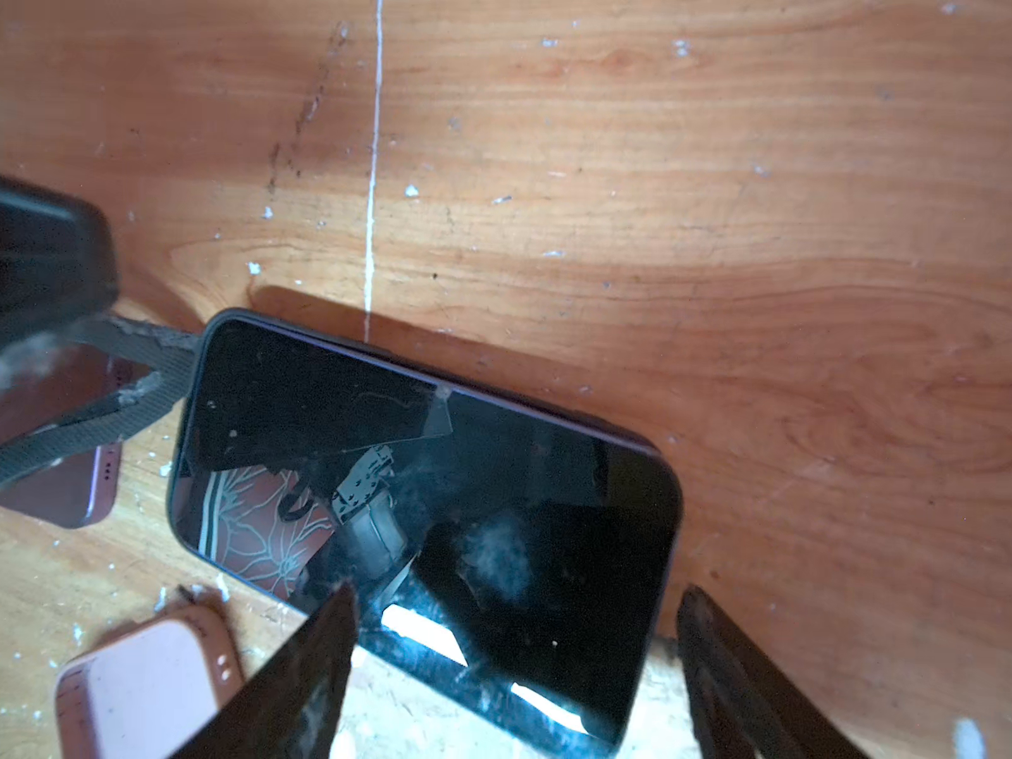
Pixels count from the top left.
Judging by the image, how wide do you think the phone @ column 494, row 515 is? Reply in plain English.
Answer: It's about 7.6 cm across.
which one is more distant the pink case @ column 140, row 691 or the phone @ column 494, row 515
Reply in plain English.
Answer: Probably the pink case.
